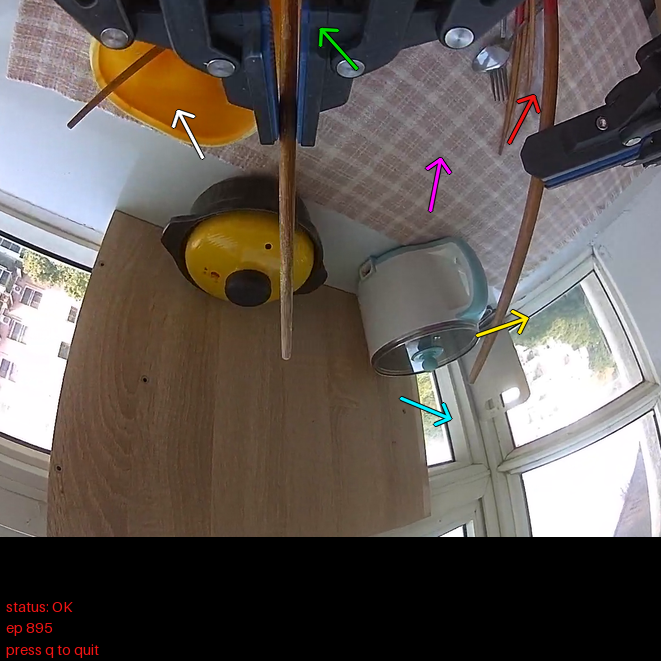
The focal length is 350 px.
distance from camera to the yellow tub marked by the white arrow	190 mm.
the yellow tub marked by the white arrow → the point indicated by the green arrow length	164 mm.
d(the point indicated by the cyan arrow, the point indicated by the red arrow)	712 mm.
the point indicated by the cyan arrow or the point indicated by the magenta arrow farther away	The point indicated by the cyan arrow.
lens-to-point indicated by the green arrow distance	65 mm.
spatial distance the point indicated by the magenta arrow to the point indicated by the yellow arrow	587 mm.
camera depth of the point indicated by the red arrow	337 mm.
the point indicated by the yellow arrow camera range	778 mm.
